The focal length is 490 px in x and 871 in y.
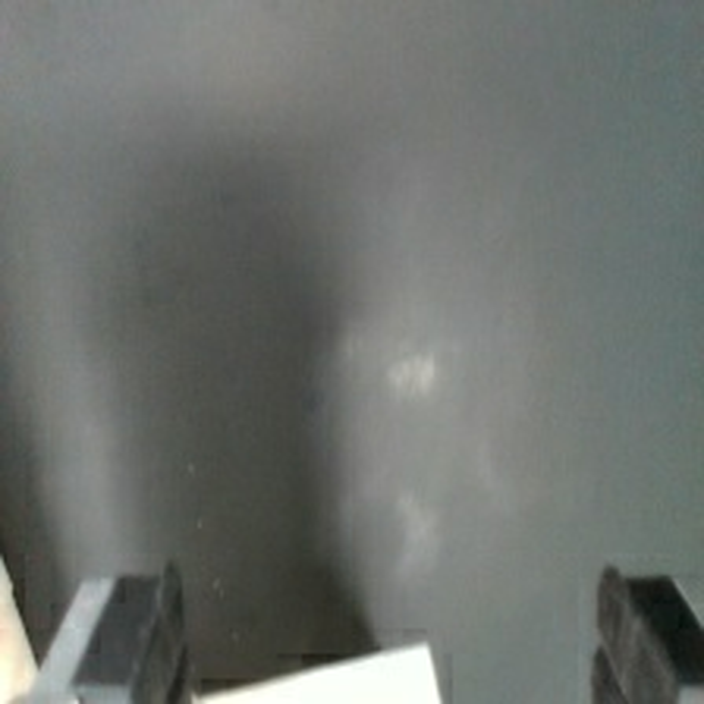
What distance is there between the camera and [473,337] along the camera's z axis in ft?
0.524

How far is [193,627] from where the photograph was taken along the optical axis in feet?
0.564

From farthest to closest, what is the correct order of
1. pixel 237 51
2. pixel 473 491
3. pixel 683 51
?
pixel 473 491 > pixel 683 51 > pixel 237 51

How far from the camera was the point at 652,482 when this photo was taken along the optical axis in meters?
0.191

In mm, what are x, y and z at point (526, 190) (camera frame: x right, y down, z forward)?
(51, -26, 149)

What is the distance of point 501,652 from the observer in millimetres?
203

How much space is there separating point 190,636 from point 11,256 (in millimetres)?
88

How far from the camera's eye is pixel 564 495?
0.607 feet

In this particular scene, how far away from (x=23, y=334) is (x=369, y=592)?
0.387ft

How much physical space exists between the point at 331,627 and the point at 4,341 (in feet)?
0.377

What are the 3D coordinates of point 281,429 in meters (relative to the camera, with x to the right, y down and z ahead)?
(-0.024, 0.015, 0.157)

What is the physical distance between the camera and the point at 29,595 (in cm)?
15.8

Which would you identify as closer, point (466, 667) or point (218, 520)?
point (218, 520)

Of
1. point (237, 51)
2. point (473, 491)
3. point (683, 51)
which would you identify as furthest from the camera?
point (473, 491)

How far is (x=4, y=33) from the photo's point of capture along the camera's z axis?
0.115m

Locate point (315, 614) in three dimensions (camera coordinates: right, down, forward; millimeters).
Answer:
(-15, 55, 180)

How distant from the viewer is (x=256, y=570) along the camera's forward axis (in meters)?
0.170

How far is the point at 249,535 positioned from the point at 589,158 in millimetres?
126

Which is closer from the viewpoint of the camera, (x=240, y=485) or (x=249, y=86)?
(x=249, y=86)

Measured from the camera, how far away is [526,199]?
15.0 centimetres

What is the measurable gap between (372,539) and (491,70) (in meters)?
0.095

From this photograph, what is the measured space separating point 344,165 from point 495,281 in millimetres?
53

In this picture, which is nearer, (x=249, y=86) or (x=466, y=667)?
(x=249, y=86)
